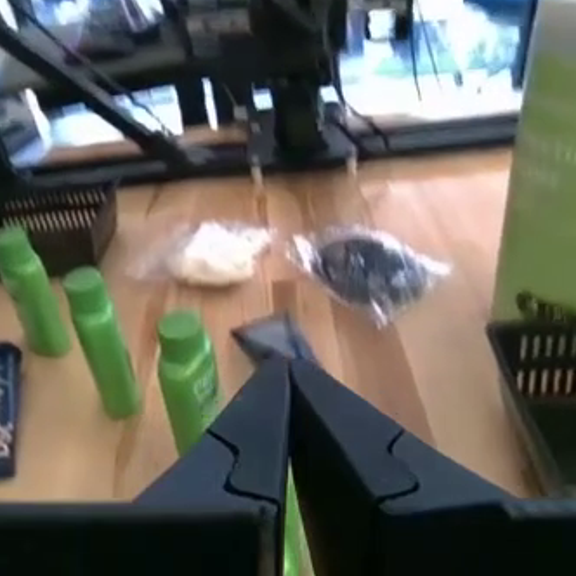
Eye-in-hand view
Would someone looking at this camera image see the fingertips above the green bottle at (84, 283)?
No.
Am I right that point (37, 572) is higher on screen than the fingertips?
No.
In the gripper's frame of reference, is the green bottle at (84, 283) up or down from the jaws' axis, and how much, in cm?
5.7 centimeters down.
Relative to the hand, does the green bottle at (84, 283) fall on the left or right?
Left.
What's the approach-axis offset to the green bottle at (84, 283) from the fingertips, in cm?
Approx. 20.3 centimeters.
